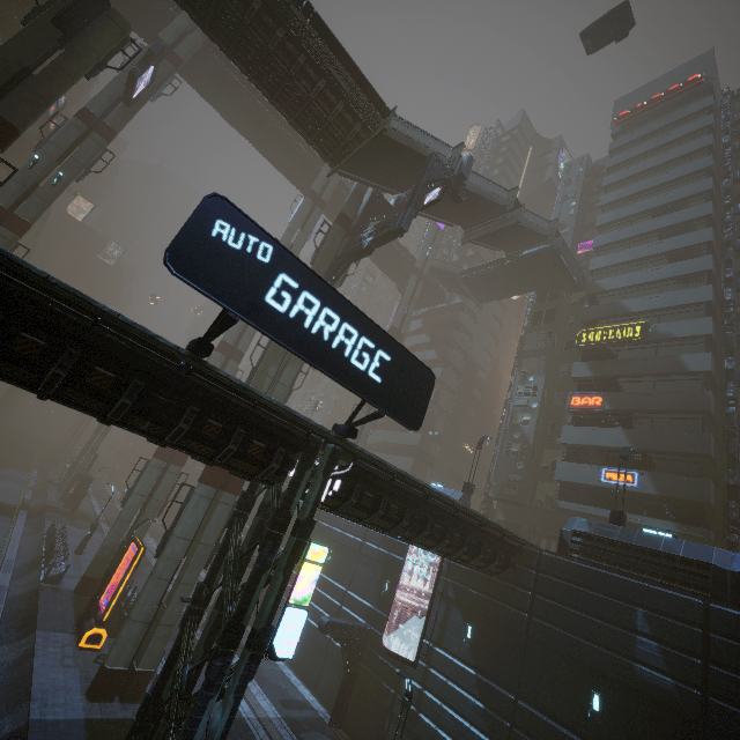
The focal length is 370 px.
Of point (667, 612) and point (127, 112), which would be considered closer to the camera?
point (667, 612)

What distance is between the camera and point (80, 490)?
43312 mm

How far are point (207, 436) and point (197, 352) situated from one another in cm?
237

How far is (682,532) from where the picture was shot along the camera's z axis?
2195cm

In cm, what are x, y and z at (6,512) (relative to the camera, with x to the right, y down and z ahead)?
(-3633, 1427, 3697)

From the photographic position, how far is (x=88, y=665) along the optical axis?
682 inches

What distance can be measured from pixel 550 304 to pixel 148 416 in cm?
3975

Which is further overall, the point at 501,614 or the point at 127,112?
the point at 127,112

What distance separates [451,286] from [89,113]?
37823 millimetres

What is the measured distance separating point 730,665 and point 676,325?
23446 millimetres

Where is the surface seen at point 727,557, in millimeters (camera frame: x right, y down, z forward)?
(13820, 7256, 14289)

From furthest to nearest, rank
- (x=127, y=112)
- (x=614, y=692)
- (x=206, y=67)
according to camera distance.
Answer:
(x=206, y=67), (x=127, y=112), (x=614, y=692)

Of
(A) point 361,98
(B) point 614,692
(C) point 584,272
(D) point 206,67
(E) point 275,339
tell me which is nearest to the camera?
(E) point 275,339

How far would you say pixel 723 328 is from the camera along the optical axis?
1048 inches

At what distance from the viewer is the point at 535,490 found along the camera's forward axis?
32.1 metres

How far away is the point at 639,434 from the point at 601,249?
66.3 ft

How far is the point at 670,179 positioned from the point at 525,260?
14.9 metres

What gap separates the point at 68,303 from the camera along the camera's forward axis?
8.20m

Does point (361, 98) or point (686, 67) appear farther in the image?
point (686, 67)

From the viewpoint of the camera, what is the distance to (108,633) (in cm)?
2064

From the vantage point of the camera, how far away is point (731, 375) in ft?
82.7

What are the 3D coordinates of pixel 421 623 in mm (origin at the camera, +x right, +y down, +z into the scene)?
(2831, 13965, 20359)

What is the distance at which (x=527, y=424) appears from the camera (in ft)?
112
